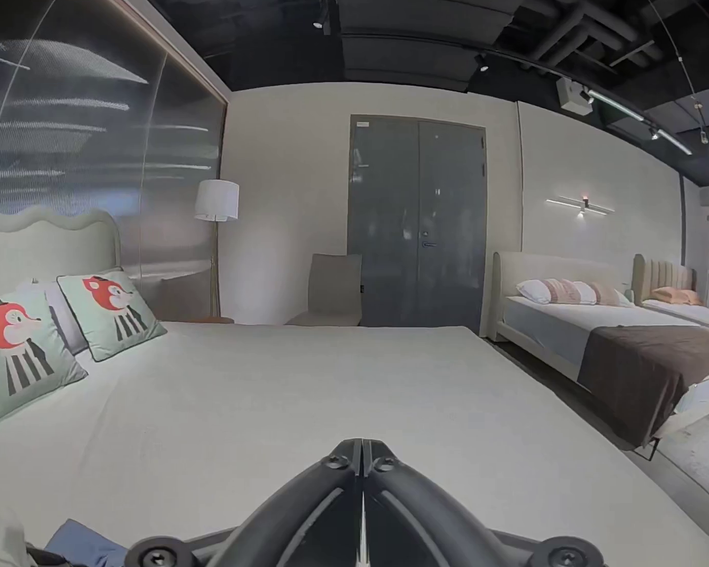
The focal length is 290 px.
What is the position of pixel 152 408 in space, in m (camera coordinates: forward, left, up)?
(0.542, 0.486, -0.279)

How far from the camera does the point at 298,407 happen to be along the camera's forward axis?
61.1 centimetres

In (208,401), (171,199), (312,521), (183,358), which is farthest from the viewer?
(171,199)

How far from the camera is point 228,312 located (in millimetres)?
2916

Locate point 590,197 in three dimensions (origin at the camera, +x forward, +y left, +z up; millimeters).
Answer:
(2723, -2855, 1149)

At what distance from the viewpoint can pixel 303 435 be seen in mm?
502

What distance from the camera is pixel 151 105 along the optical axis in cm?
158.2

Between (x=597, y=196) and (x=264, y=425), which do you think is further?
(x=597, y=196)

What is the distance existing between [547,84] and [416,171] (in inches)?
90.47

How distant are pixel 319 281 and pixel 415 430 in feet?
5.25

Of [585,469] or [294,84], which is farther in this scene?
[294,84]

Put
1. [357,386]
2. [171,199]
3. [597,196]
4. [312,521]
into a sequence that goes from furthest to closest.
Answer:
[597,196], [171,199], [357,386], [312,521]

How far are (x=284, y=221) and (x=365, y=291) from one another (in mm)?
1083

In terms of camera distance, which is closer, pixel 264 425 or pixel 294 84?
pixel 264 425

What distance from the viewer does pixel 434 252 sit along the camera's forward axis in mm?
2895

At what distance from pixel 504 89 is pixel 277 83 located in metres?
2.59

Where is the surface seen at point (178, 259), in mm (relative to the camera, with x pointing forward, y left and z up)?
(2186, 1481, 234)

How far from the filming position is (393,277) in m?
2.93

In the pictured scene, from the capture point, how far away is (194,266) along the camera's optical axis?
2.44m

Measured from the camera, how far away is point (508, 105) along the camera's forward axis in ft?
8.83

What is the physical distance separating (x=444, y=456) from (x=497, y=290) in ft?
8.80

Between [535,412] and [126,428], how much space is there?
0.92m

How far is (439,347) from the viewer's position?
1.05m
